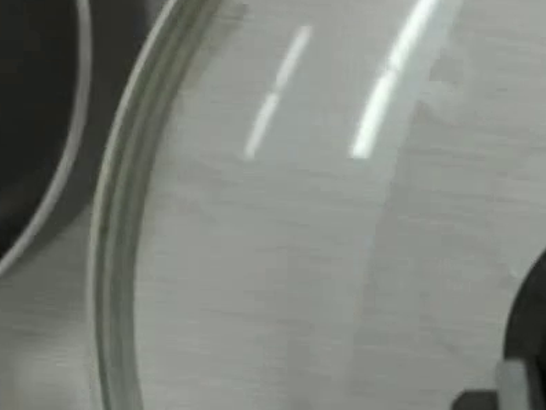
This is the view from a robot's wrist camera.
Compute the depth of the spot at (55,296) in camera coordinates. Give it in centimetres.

Looks like 49.3 centimetres.

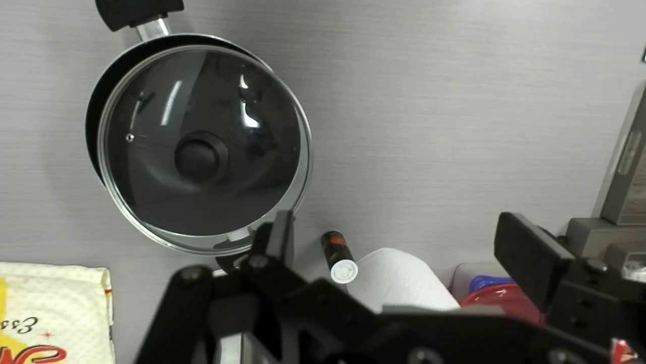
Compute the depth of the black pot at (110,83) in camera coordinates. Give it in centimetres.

Looks like 39.6 centimetres.

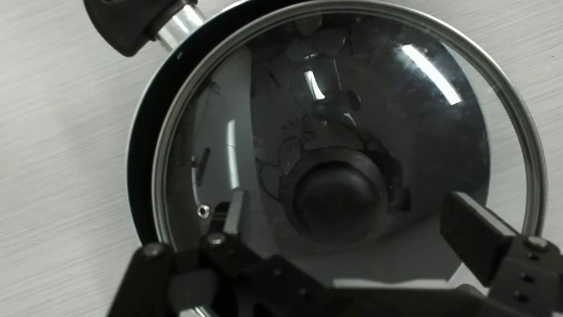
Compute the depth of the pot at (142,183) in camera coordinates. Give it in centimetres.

Looks like 23.1 centimetres.

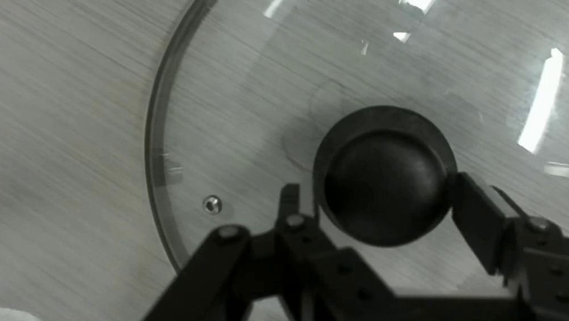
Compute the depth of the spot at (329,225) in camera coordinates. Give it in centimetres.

Looks like 21.4 centimetres.

